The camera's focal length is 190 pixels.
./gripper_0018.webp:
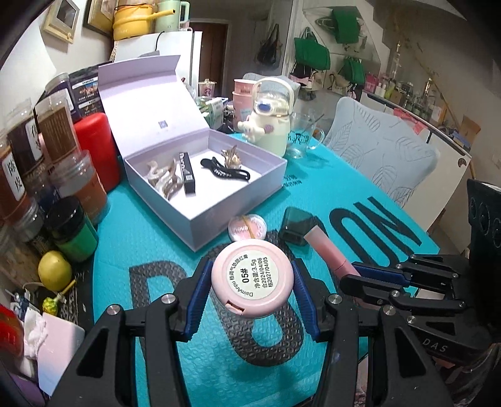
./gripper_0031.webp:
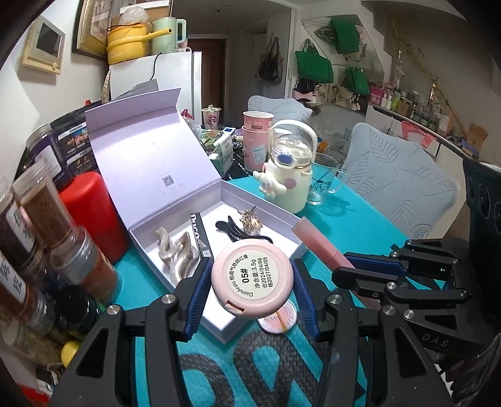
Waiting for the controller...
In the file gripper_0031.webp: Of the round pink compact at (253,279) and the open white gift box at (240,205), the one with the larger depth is the open white gift box.
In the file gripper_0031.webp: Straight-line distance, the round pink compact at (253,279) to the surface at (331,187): 49.4 centimeters.
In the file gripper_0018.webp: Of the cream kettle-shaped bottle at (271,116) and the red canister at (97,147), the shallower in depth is the red canister.
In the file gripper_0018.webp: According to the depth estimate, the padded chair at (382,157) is 49.6 centimeters from the camera.
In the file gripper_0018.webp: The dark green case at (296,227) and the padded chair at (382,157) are 48.2 centimeters apart.
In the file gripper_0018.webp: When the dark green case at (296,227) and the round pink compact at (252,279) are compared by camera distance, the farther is the dark green case.
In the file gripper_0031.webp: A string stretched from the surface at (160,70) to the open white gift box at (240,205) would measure 89.0 centimeters.
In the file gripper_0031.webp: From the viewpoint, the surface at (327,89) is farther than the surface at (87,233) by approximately 163.2 centimeters.
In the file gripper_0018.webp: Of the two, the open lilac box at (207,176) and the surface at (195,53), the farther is the surface at (195,53).
